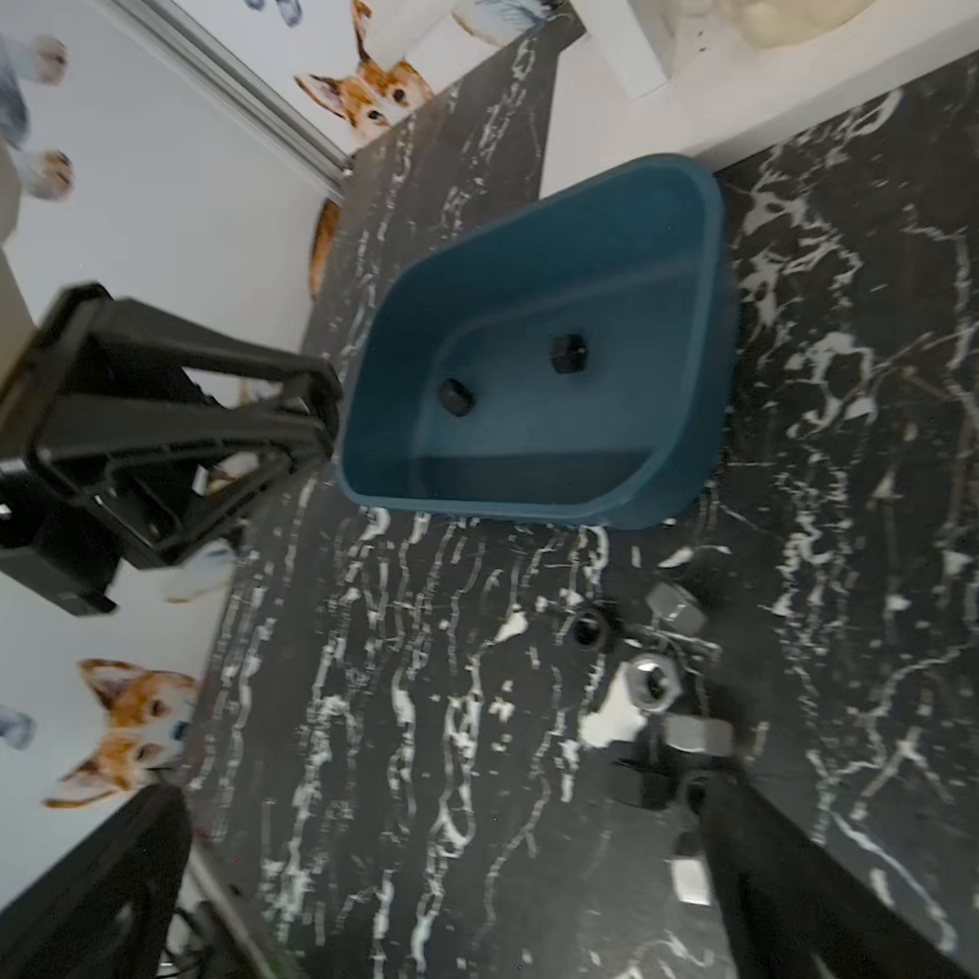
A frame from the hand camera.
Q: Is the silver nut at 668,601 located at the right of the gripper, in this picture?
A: Yes
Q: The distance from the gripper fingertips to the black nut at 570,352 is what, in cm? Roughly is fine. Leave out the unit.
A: 27
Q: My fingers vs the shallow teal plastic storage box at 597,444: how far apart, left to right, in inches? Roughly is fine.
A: 3 to the right
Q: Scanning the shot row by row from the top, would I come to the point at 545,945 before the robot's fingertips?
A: No
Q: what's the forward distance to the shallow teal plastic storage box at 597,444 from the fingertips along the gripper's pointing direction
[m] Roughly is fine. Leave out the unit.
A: 0.23
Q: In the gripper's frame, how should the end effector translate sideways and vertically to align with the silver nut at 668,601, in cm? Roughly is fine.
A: 9 to the right; 5 down
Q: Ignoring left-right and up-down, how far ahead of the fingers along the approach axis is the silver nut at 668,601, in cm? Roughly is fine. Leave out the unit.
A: 13
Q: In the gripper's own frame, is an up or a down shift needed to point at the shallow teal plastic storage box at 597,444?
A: down
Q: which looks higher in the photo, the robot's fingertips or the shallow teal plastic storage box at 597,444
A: The shallow teal plastic storage box at 597,444
